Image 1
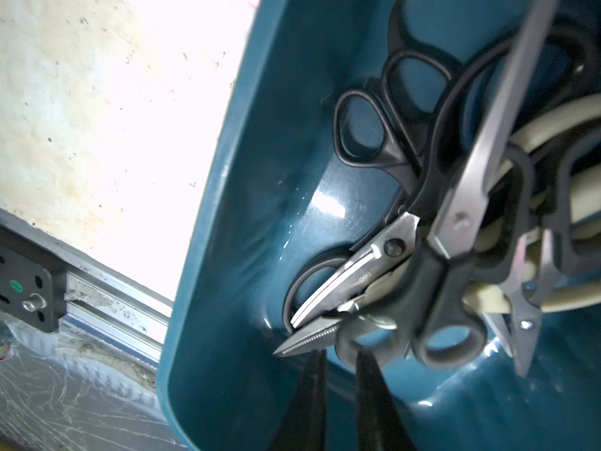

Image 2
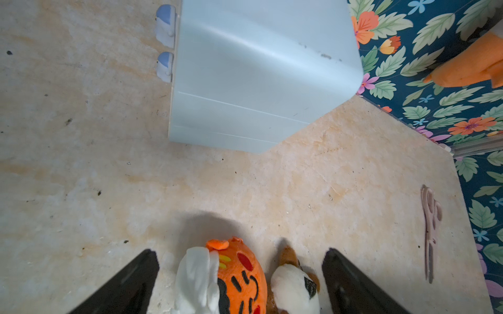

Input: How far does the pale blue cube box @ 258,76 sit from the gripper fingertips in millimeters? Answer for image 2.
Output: ~103 millimeters
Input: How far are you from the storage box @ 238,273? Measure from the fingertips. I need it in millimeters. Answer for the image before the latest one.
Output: ~54 millimeters
